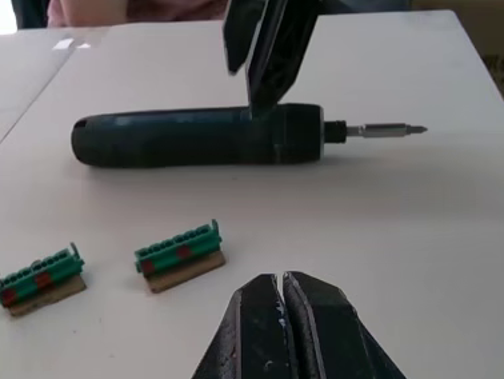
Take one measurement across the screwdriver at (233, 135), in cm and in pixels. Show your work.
True size ≈ 25.0 cm
Endpoints: (72, 140), (425, 130)
Size in pixels = √((425 - 72)² + (140 - 130)²) = 353 px
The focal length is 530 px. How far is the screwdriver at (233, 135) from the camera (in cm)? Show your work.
Distance from the camera = focal length · true size / size in pixels = 530 · 25.0 / 353 = 37.5 cm
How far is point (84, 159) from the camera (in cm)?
37.1
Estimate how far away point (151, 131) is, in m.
0.355
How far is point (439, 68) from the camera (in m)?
0.463
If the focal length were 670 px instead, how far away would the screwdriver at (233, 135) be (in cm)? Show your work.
Distance from the camera = focal length · true size / size in pixels = 670 · 25.0 / 353 = 47.5 cm
